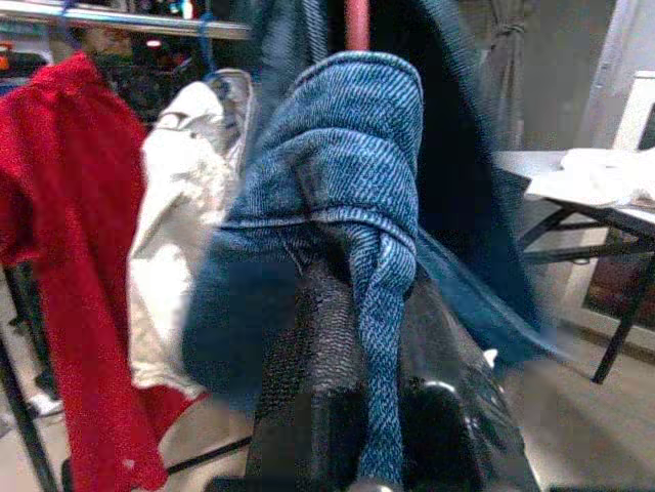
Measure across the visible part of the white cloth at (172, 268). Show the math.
True size ≈ 40.3 cm
Endpoints: (151, 387), (205, 84)
Size in the image = √((205 − 151)² + (387 − 84)²) = 308 px
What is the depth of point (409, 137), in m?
0.083
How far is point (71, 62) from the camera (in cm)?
49.0
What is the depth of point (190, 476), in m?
0.971
